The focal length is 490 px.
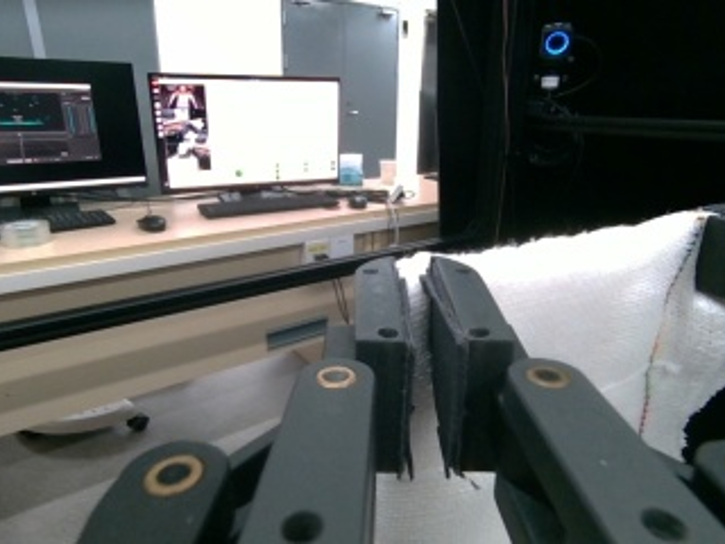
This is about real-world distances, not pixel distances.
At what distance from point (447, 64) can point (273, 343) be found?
0.906 m

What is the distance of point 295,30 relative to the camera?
4.102 m

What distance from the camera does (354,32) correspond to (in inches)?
173.53

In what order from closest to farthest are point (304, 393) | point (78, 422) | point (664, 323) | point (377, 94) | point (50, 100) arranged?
point (304, 393), point (664, 323), point (50, 100), point (78, 422), point (377, 94)

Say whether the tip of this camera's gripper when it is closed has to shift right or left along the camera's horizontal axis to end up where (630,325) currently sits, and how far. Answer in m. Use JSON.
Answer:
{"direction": "right", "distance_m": 0.076}

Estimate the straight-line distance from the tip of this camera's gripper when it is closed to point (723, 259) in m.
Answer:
0.100

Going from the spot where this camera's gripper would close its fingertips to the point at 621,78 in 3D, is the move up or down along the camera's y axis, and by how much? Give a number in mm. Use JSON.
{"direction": "up", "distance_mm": 469}

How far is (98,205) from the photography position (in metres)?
1.475

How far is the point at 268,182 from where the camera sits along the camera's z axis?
162.9 centimetres

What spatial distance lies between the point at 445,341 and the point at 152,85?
152.5 cm

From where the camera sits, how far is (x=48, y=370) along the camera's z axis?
3.751 feet

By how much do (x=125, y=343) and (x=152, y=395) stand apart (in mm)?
650

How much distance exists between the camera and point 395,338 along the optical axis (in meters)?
0.077

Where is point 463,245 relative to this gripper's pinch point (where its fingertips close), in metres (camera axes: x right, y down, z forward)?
(0.264, -0.078, 1.223)

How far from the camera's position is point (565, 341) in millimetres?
141

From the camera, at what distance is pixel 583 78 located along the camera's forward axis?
1.231 metres

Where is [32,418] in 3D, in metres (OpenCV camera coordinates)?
(-0.780, 0.346, 1.149)

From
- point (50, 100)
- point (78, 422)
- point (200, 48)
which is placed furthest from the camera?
point (200, 48)

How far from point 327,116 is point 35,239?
949 mm

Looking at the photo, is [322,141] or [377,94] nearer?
[322,141]

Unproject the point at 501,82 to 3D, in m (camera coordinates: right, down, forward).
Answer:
(0.348, -0.473, 1.222)

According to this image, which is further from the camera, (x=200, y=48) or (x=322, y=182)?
(x=200, y=48)

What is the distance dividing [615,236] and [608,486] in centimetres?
11.4

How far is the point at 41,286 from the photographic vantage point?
1041mm

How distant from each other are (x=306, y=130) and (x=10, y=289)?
3.211 feet

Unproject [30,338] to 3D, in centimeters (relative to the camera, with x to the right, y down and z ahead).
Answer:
(-54.4, 11.0, 79.7)

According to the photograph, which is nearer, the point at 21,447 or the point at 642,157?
the point at 642,157
